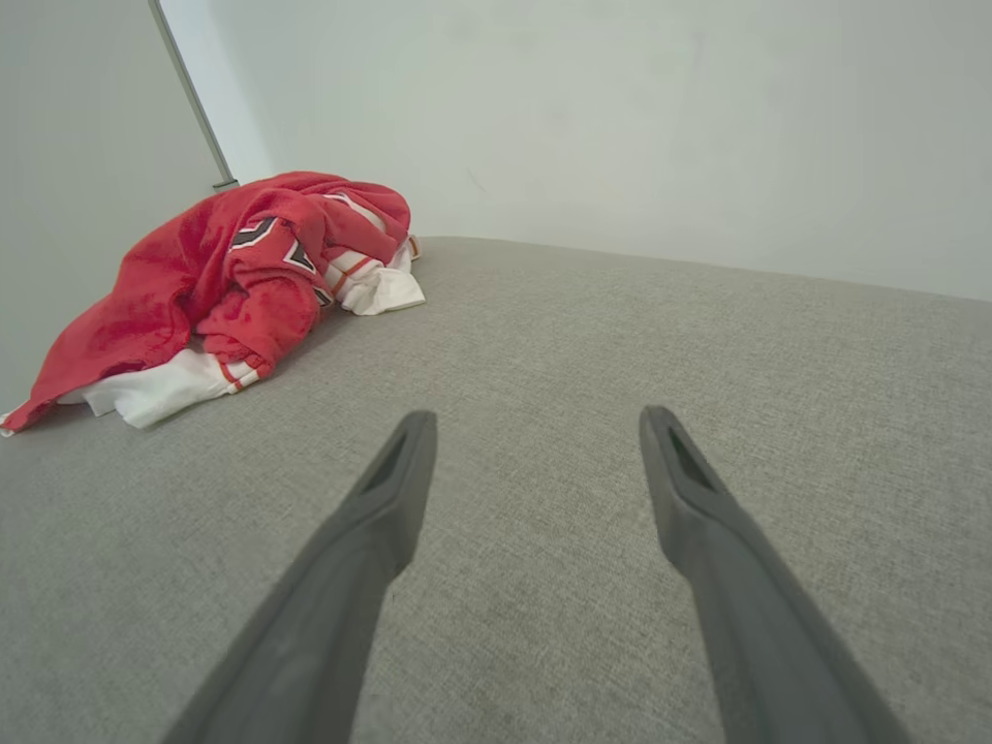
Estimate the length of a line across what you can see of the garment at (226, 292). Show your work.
Physical span ≈ 28.1 cm
Opposite edges: (33, 386), (408, 205)
Apparent span = √((408 - 33)² + (386 - 205)²) = 416 px
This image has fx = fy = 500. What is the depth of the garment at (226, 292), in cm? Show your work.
Depth = focal length · physical span / apparent span = 500 · 28.1 / 416 = 33.8 cm
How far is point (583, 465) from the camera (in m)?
0.194
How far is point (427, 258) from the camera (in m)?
0.445
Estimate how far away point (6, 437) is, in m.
0.319
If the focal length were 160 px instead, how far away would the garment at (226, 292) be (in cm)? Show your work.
Depth = focal length · physical span / apparent span = 160 · 28.1 / 416 = 10.8 cm
